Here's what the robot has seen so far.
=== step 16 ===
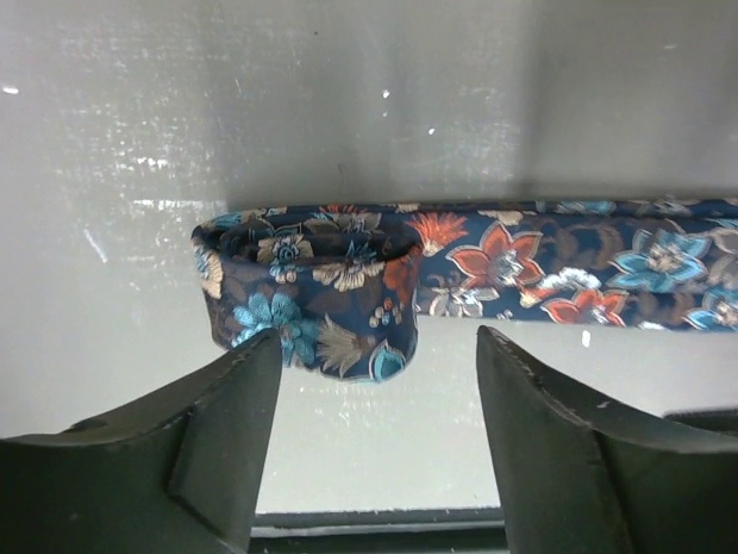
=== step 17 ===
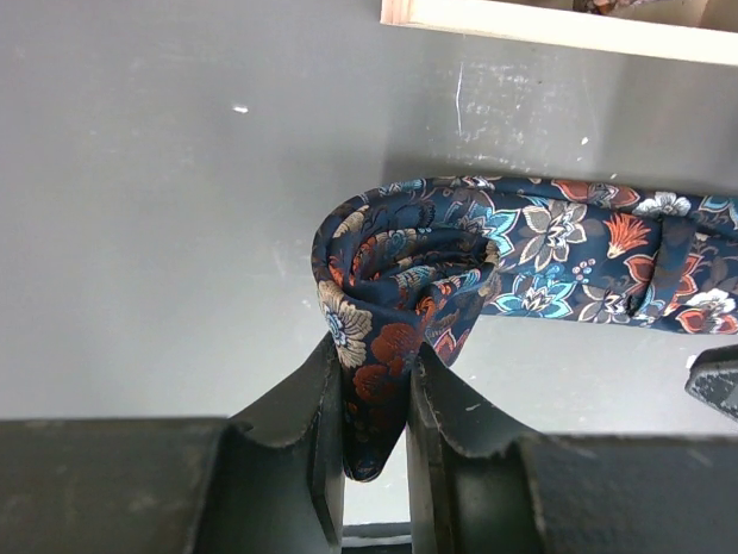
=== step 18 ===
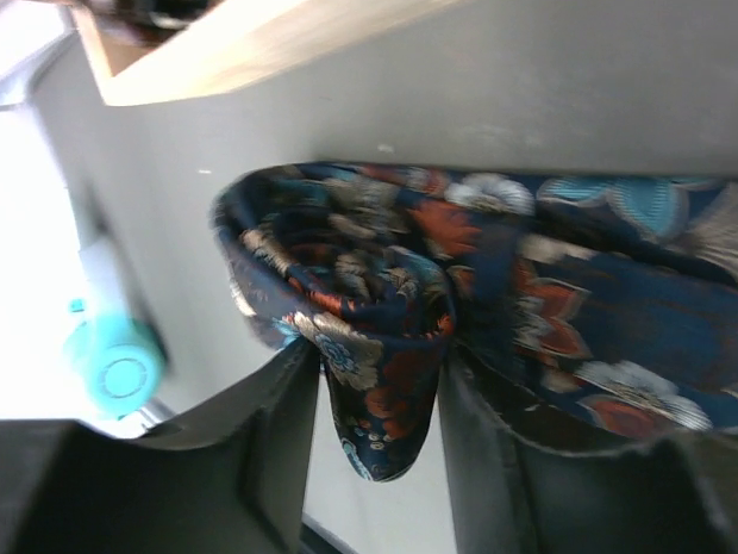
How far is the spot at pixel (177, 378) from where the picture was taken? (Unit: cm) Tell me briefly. Close to 42 cm.
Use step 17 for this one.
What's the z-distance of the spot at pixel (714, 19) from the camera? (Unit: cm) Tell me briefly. Somewhere near 16 cm.
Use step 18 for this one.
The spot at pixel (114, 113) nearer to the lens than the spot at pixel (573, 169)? no
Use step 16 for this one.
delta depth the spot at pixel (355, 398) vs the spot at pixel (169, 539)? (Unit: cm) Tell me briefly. 15 cm farther.
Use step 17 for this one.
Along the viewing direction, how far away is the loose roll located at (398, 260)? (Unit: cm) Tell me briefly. The depth is 15 cm.
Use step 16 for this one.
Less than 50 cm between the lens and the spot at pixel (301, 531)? yes
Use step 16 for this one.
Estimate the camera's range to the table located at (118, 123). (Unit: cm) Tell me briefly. Looks like 17 cm.
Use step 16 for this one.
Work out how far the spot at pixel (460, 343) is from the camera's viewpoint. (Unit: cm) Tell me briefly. It's roughly 22 cm from the lens.
